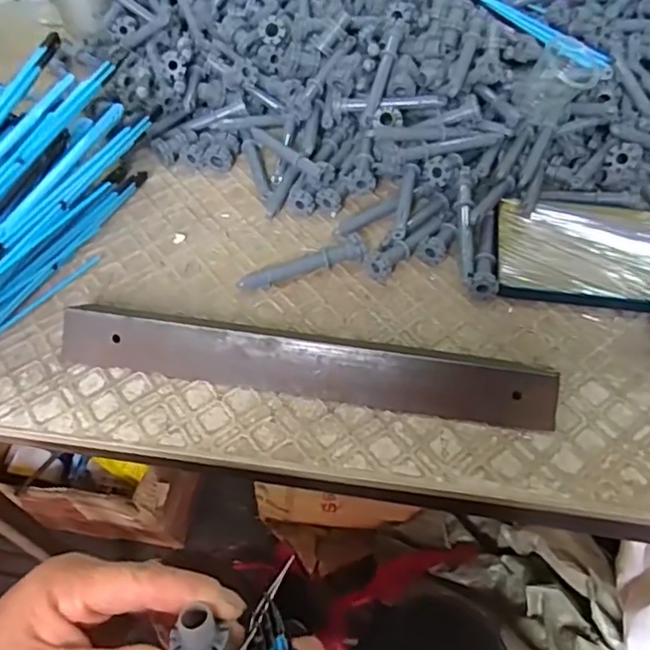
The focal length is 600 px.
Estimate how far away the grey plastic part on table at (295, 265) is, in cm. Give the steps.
Opposite edges: (241, 288), (364, 244)
Real size ≈ 9.5 cm
Apparent size = √((364 - 241)² + (288 - 244)²) = 131 px
Distance from the camera = focal length × real size / apparent size = 600 × 9.5 / 131 = 43.5 cm
